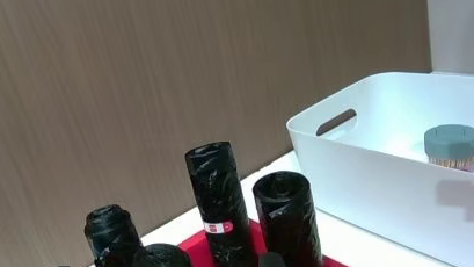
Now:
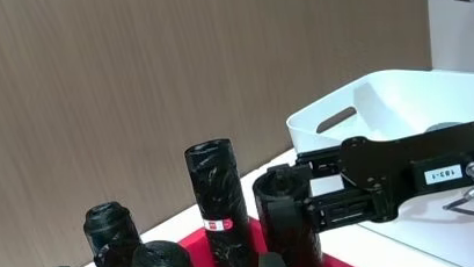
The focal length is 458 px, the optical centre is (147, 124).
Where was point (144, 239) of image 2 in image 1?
[144, 242]
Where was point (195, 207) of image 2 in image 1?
[195, 209]
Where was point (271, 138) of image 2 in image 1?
[272, 140]
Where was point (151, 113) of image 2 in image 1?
[151, 115]
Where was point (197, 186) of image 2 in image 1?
[197, 189]
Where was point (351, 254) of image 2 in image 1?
[350, 257]
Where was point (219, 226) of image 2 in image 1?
[219, 229]
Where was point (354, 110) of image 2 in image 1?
[353, 113]
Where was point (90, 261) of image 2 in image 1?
[91, 264]
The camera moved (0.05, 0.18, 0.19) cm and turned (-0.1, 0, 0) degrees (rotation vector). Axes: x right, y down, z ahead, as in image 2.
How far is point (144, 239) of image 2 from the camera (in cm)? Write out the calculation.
Match in image 1: (144, 242)
Lens distortion: small
With the camera's turn undone = (144, 242) rotated by (0.1, 0, 0) degrees = (144, 241)
Disparity in y = 241 - 239 = 2 px, too small to triangulate
Depth ~ 63.5 cm
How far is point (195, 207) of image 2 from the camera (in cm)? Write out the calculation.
Match in image 1: (195, 209)
Lens distortion: small
With the camera's turn undone = (195, 209) rotated by (0.1, 0, 0) degrees = (195, 208)
Disparity in y = 208 - 207 = 1 px, too small to triangulate
Depth ~ 67.2 cm
